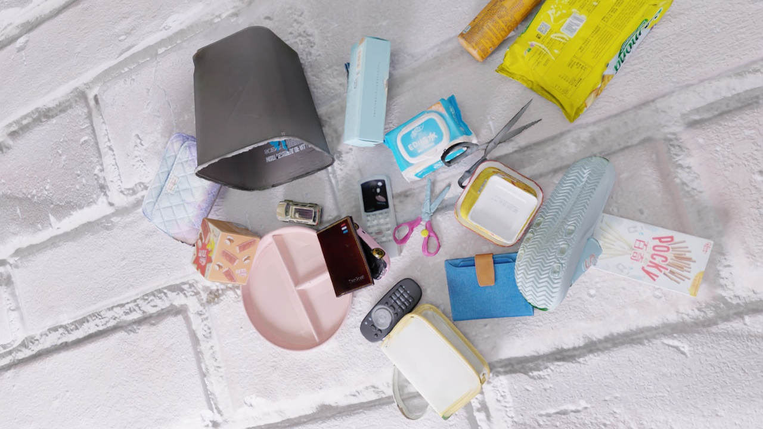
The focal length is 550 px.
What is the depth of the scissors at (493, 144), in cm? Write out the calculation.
Edge pixels: (462, 188), (541, 119)
True span parallel to the image plane ≈ 16.7 cm
Span in the image = sqrt((541 - 462)^2 + (188 - 119)^2) = 105 px
Depth = focal length * true span / span in the image = 550 * 16.7 / 105 = 87.5 cm
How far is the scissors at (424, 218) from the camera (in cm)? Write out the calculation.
Edge pixels: (448, 184), (426, 256)
True span parallel to the image plane ≈ 12.7 cm
Span in the image = sqrt((448 - 426)^2 + (256 - 184)^2) = 75 px
Depth = focal length * true span / span in the image = 550 * 12.7 / 75 = 93.1 cm
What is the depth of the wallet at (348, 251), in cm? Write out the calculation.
Edge pixels: (332, 223), (355, 291)
True span parallel to the image plane ≈ 12.1 cm
Span in the image = sqrt((355 - 332)^2 + (291 - 223)^2) = 72 px
Depth = focal length * true span / span in the image = 550 * 12.1 / 72 = 92.4 cm
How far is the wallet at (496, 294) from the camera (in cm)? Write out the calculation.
Edge pixels: (451, 315), (532, 307)
True span parallel to the image plane ≈ 13.1 cm
Span in the image = sqrt((532 - 451)^2 + (315 - 307)^2) = 81 px
Depth = focal length * true span / span in the image = 550 * 13.1 / 81 = 89.0 cm
